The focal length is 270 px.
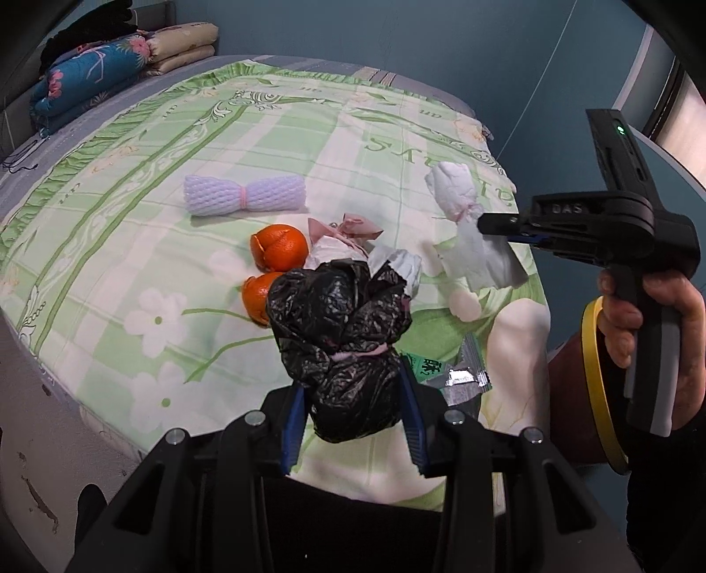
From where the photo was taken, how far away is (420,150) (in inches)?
19.21

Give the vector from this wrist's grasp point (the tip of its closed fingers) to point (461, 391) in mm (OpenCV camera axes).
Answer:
(81, 34, 54)

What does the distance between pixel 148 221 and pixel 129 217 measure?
1.67 inches

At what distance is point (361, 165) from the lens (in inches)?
16.29

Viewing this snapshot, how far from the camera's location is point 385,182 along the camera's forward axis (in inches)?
15.71

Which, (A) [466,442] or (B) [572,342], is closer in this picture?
(A) [466,442]

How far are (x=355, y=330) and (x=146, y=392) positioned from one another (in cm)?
19.3

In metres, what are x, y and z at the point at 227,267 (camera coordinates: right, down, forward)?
(-0.127, -0.033, 0.252)

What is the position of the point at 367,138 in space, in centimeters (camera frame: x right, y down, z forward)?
(2.8, -32.2, 47.2)

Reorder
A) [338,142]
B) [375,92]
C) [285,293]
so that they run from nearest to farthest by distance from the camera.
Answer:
[285,293]
[338,142]
[375,92]

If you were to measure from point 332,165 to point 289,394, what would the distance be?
15.54 inches

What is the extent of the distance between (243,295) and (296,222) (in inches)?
5.02

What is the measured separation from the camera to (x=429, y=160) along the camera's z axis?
0.47 metres

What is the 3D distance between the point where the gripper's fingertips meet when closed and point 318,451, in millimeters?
93

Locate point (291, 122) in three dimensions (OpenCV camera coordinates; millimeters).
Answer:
(-128, -370, 467)

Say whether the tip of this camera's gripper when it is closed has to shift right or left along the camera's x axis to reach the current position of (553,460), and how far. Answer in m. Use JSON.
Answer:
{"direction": "right", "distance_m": 0.057}

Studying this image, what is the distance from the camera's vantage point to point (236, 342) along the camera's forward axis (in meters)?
0.21

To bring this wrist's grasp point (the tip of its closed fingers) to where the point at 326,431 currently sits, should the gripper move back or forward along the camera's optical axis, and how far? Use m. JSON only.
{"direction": "back", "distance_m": 0.031}

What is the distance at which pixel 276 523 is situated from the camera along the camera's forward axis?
0.12 m

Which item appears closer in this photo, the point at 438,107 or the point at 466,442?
the point at 466,442

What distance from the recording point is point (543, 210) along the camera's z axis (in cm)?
13.7

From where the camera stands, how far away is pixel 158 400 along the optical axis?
6.56 inches

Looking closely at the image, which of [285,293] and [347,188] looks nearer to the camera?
[285,293]

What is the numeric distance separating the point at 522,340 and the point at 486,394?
9.9 centimetres

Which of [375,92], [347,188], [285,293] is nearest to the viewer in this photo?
[285,293]

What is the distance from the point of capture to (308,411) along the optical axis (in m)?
0.10

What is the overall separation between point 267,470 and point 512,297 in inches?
13.87
